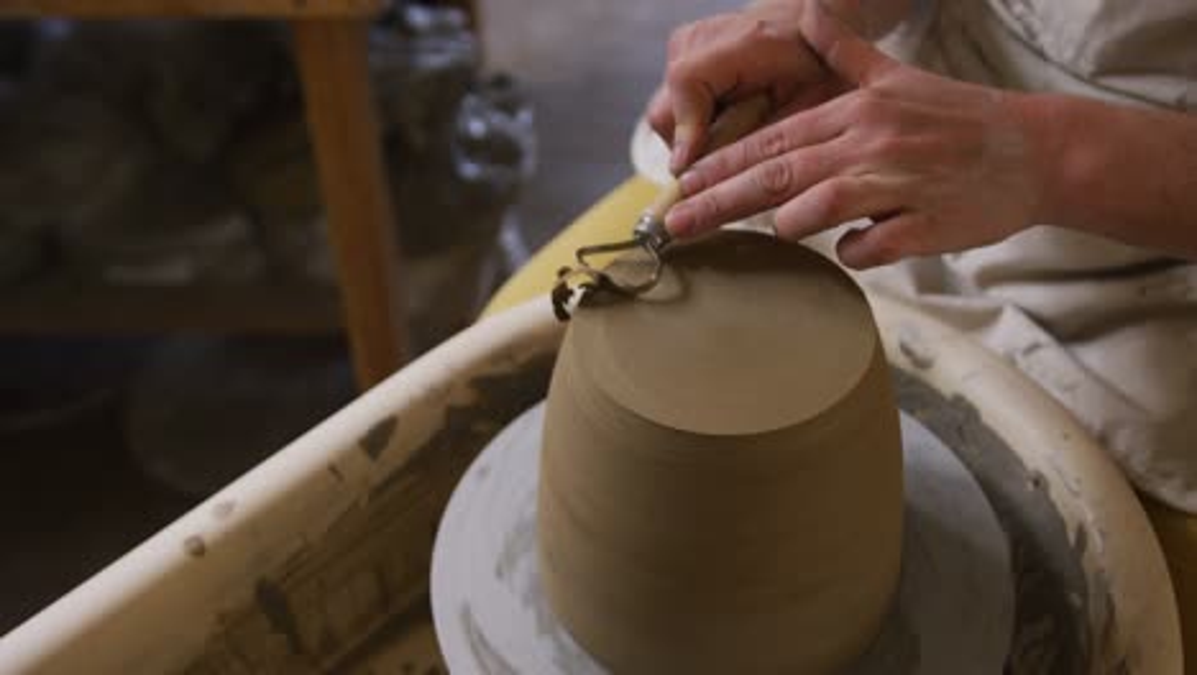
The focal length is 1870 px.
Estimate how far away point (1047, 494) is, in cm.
94.6
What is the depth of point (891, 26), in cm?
106.4
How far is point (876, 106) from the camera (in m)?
0.853
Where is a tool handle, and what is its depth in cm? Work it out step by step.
Pixel: (717, 141)
Endpoints: (645, 218), (766, 95)
Size in pixels = sqrt((766 - 645)^2 + (218 - 95)^2) = 173 px
True size ≈ 8.6 cm
Depth = focal length * true size / size in pixels = 1870 * 8.6 / 173 = 93.0 cm
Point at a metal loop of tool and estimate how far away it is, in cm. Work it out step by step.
Pixel: (604, 279)
Endpoints: (553, 300), (668, 233)
Size in pixels = sqrt((668 - 553)^2 + (300 - 233)^2) = 133 px
True size ≈ 6.1 cm
Depth = focal length * true size / size in pixels = 1870 * 6.1 / 133 = 85.8 cm
